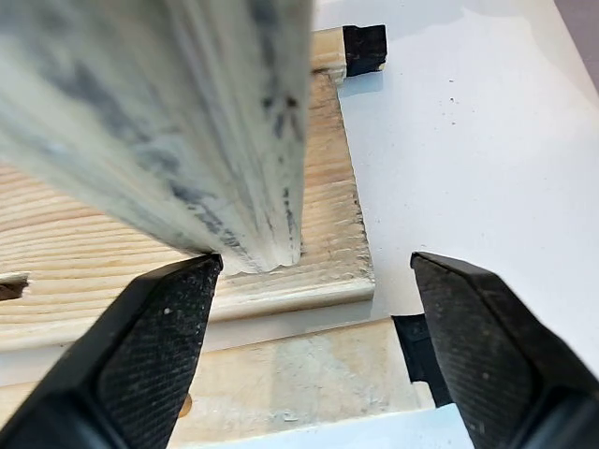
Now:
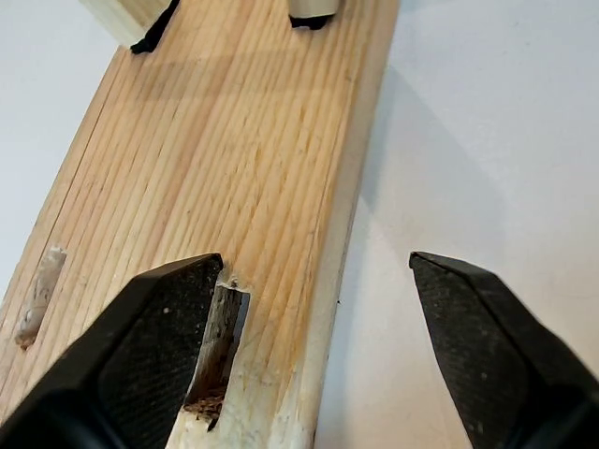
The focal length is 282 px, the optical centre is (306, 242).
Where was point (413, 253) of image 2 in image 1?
on the gripper
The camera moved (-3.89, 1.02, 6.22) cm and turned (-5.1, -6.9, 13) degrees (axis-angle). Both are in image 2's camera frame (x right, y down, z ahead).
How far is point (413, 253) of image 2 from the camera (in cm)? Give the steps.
Same point in image 1: it moves with the camera, so can't triangulate
Depth by eye ≈ 9.4 cm
